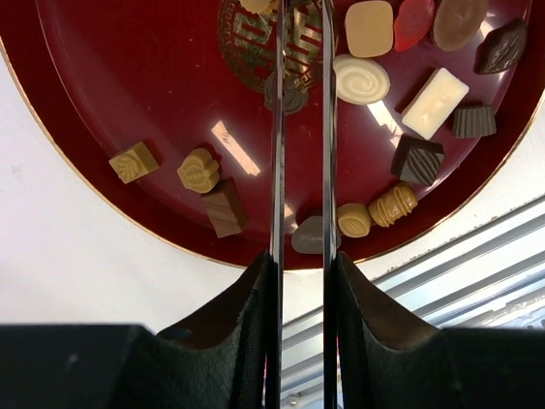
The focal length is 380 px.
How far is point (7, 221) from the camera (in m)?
0.288
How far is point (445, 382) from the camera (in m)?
0.038
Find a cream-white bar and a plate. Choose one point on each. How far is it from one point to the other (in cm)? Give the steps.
Cream-white bar: pixel (441, 93), depth: about 21.2 cm
Plate: pixel (162, 64), depth: about 22.8 cm
Difference in the image plane: about 16.5 cm
Depth difference = 22.8 - 21.2 = 1.6 cm
Total distance = sqrt(difference in the image plane^2 + depth difference^2) = sqrt(16.5^2 + 1.6^2) = 16.6 cm
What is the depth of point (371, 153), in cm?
24.7
